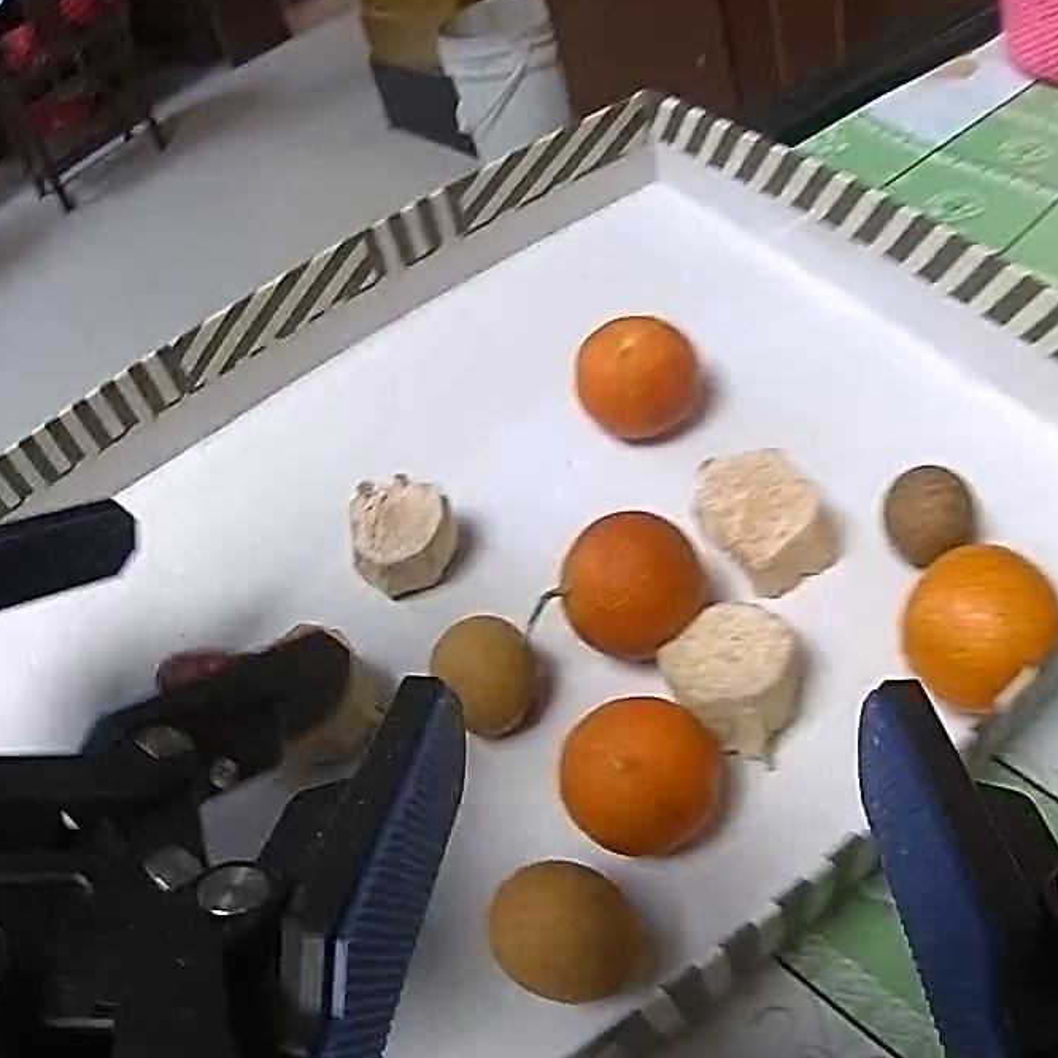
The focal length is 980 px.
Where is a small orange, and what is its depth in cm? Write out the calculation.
Pixel: (633, 369)
Endpoints: (631, 316), (645, 441)
Span in the image = √((645 − 631)² + (441 − 316)²) = 126 px
Actual span ≈ 3.1 cm
Depth = focal length × actual span / span in the image = 980 × 3.1 / 126 = 24.1 cm
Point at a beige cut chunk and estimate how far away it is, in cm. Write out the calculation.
Pixel: (756, 505)
Endpoints: (726, 457), (803, 581)
Span in the image = √((803 − 726)² + (581 − 457)²) = 146 px
Actual span ≈ 3.3 cm
Depth = focal length × actual span / span in the image = 980 × 3.3 / 146 = 22.2 cm
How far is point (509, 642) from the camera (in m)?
0.197
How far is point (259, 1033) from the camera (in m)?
0.060
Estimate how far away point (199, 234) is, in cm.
214.8
